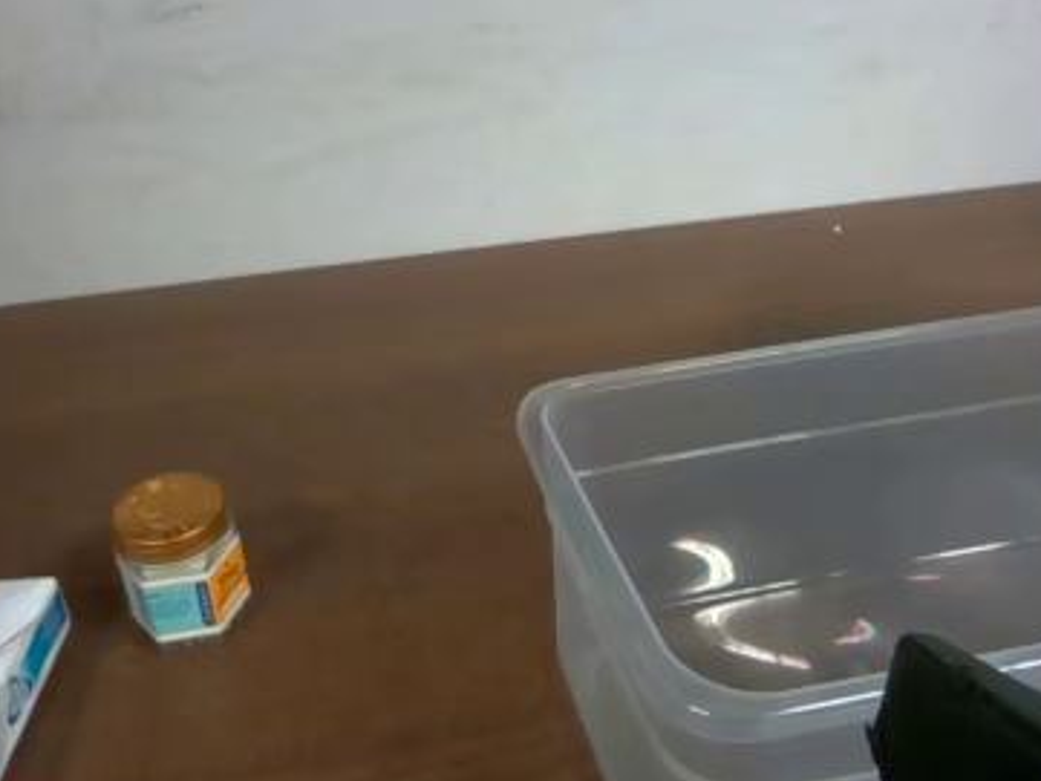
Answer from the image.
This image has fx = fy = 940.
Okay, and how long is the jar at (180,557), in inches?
2.3
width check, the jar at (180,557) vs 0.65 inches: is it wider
Yep.
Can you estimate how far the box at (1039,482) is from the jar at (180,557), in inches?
12.1
